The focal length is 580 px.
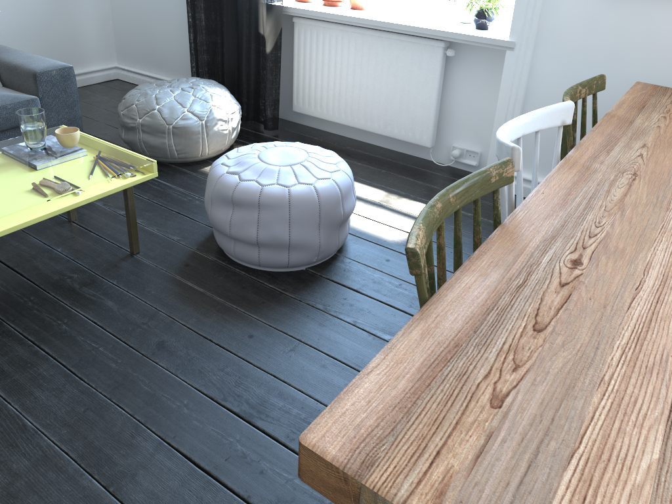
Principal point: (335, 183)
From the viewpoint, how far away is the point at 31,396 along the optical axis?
162 centimetres

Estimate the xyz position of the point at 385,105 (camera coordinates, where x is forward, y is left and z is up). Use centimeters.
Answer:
(332, -28, 45)

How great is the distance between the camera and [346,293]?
84.1 inches

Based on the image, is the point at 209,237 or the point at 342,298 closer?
the point at 342,298

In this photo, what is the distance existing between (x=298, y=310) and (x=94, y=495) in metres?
0.85

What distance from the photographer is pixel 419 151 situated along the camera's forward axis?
3395 millimetres

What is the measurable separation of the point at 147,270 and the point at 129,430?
2.52 feet

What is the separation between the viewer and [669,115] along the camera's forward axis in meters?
1.93

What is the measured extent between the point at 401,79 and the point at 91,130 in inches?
75.6

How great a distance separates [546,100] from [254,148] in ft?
4.66

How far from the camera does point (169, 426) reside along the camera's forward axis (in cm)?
155

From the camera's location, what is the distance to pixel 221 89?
3327 mm

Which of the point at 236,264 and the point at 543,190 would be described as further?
the point at 236,264

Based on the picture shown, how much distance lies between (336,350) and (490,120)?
1.72m

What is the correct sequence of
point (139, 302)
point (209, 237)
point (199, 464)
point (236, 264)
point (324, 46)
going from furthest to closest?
point (324, 46), point (209, 237), point (236, 264), point (139, 302), point (199, 464)

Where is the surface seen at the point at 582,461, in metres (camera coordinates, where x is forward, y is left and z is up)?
(0.66, -0.28, -0.32)

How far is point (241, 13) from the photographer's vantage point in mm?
3473

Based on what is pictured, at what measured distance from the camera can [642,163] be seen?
1.51 metres

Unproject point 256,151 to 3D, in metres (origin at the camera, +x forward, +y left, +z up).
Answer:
(2.36, 0.33, 0.13)

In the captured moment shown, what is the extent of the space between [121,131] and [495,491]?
2.97m

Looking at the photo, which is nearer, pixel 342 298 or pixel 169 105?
pixel 342 298

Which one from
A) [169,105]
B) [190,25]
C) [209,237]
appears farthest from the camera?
[190,25]

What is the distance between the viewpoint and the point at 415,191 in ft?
9.76
